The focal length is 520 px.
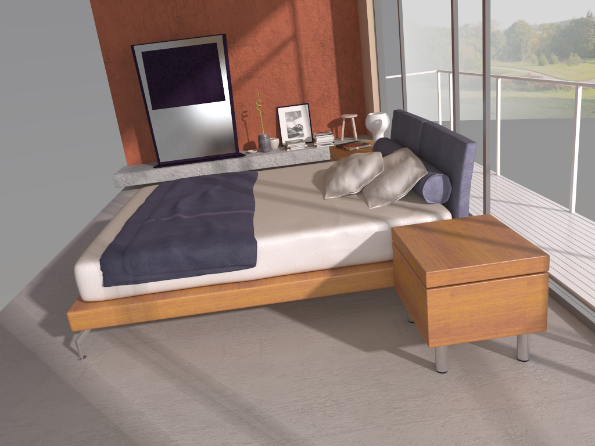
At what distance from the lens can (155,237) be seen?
3081 millimetres

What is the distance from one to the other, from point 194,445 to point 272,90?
573 centimetres

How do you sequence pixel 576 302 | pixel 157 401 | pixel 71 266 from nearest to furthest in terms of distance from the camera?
pixel 157 401
pixel 576 302
pixel 71 266

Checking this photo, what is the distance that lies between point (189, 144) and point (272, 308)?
411cm

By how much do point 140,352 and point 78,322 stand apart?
39 cm

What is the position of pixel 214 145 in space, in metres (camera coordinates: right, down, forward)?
(-1.11, -1.04, 6.91)

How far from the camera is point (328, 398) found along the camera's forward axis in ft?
7.92

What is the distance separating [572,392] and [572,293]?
0.86 metres

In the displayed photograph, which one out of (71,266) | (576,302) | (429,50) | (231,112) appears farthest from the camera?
(429,50)

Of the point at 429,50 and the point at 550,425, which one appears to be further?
the point at 429,50

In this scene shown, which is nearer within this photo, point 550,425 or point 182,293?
point 550,425

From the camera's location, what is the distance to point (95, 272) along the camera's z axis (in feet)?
9.57

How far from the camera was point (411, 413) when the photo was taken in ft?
7.39

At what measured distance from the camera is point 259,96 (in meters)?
7.22

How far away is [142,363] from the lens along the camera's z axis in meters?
2.89

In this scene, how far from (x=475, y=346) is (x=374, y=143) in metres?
2.25

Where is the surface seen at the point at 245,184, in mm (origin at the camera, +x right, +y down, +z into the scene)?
(-415, -304, 4116)

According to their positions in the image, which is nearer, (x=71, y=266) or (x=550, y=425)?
(x=550, y=425)

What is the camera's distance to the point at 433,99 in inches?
929

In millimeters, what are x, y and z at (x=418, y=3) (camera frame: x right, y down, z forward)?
(5283, -9636, 22577)

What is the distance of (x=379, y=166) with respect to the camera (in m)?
3.50

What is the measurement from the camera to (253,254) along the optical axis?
291 cm

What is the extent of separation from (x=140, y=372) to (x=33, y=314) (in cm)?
135
